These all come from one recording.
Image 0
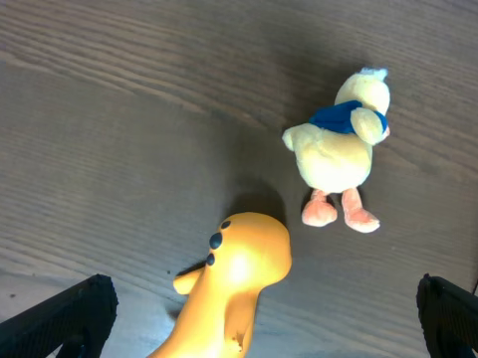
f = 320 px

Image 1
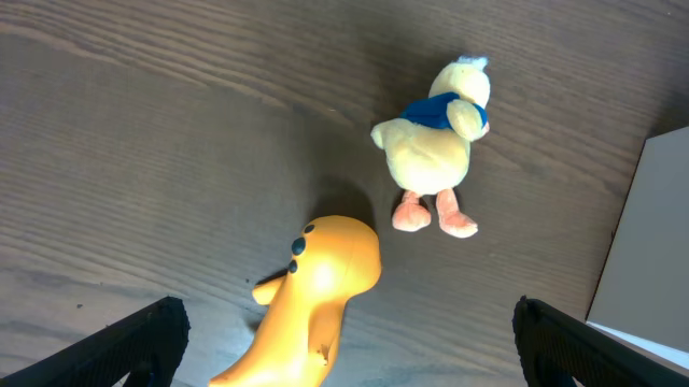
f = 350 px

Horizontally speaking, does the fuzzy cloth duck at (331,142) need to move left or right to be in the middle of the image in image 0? Left
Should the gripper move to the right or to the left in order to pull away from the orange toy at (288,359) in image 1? Right
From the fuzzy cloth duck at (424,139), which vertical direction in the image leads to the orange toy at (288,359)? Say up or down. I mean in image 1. Down
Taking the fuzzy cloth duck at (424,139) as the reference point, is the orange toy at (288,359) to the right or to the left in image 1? Left
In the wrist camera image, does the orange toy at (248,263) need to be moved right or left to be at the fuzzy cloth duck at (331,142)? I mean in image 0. Right
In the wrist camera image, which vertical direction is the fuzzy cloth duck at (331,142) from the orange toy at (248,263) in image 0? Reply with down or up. Up
